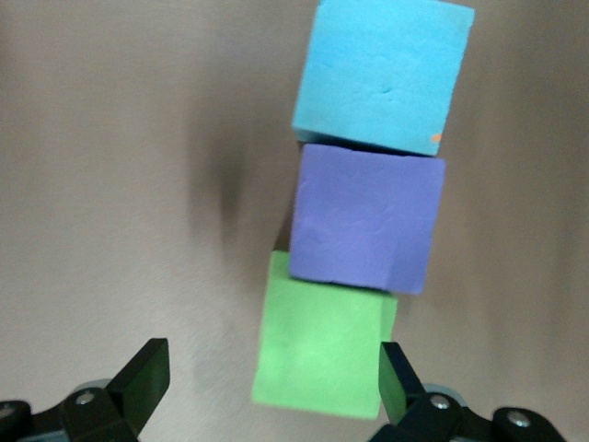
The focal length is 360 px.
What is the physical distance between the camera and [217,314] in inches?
8.52

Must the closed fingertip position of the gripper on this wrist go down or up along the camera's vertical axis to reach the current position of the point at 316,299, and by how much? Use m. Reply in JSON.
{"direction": "up", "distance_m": 0.029}

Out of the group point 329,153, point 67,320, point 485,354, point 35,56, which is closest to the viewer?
point 329,153

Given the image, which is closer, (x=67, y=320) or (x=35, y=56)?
(x=35, y=56)

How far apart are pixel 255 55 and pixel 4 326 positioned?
214 millimetres

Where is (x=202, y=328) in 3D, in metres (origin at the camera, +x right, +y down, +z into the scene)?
(-0.058, 0.063, 0.217)

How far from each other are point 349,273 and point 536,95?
0.522 feet

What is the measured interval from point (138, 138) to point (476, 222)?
204 millimetres

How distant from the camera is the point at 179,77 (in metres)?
0.193

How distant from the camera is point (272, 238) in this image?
0.211m

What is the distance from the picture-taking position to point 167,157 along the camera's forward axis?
19.9 cm

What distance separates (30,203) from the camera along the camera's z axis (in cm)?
19.8

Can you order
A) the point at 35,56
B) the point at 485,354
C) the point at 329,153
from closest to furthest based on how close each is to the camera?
1. the point at 329,153
2. the point at 35,56
3. the point at 485,354

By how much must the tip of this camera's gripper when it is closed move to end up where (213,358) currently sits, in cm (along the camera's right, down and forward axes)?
(-4.2, 2.1, 5.7)

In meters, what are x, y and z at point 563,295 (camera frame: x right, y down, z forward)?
(0.172, 0.045, 0.229)

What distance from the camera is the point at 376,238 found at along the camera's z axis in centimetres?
15.4

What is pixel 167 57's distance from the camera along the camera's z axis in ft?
0.626

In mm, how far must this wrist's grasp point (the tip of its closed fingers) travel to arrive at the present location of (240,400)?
84

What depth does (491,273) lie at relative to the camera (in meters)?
0.223

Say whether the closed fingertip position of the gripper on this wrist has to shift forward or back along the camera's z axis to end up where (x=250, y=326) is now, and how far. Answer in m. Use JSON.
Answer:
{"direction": "forward", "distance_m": 0.055}

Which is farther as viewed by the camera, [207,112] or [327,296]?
[207,112]

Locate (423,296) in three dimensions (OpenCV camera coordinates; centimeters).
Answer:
(7.9, 4.5, 22.3)

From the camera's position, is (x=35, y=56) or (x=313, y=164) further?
(x=35, y=56)

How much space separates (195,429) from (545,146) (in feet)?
0.916

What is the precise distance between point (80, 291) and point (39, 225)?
0.144 ft

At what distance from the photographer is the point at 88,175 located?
0.198 m

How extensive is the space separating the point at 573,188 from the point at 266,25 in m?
0.206
